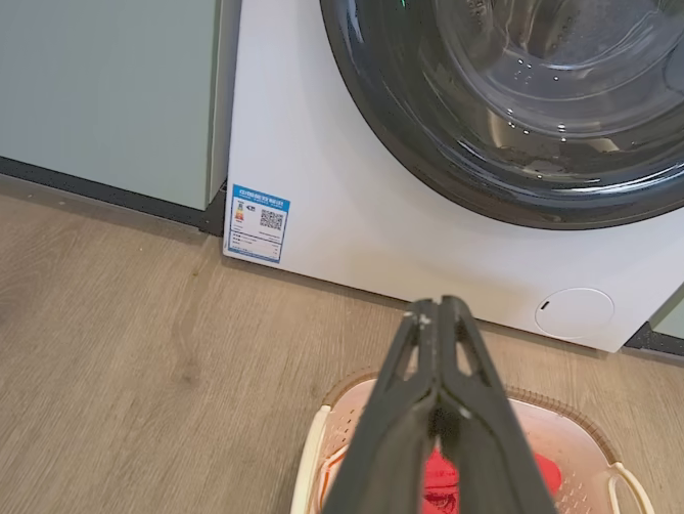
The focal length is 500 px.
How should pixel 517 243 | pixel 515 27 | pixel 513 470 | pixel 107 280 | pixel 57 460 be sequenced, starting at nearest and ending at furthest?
pixel 513 470 < pixel 515 27 < pixel 57 460 < pixel 517 243 < pixel 107 280

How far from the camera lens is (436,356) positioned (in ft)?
0.282

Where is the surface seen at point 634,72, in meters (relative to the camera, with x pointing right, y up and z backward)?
(0.293, 0.189, -0.454)

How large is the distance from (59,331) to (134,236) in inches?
6.66

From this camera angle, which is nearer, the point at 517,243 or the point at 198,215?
the point at 517,243

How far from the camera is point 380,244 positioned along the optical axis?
651 mm

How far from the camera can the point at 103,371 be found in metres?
0.604

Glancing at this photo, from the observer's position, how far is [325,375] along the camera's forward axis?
0.641 metres

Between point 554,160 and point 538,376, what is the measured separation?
348 mm

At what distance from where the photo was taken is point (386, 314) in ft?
2.383

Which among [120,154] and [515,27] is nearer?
[515,27]

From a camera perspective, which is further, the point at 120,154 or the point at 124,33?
the point at 120,154

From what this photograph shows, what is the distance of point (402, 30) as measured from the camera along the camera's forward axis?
0.456 meters

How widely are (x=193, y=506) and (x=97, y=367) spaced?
0.195 m

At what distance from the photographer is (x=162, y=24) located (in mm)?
525

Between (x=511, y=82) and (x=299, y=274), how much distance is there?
0.409 m

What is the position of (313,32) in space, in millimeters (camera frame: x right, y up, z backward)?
(-26, 213, -485)

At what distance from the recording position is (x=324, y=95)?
0.527 meters

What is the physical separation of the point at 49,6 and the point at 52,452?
42.8cm

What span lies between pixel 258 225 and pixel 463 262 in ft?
0.877

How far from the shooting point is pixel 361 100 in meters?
0.491

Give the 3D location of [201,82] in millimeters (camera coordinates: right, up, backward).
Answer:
(-144, 183, -561)

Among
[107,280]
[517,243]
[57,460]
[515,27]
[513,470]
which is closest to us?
[513,470]
